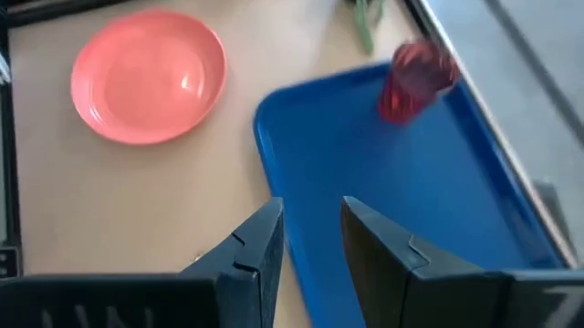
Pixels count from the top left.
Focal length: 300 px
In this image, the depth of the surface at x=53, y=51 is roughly 56.7 centimetres.
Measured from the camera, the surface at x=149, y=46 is 56.3 centimetres away.
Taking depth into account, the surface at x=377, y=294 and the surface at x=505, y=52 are 206.5 centimetres apart.
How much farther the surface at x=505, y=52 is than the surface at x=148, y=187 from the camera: 116.2 centimetres.
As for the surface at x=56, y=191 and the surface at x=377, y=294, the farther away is the surface at x=56, y=191.
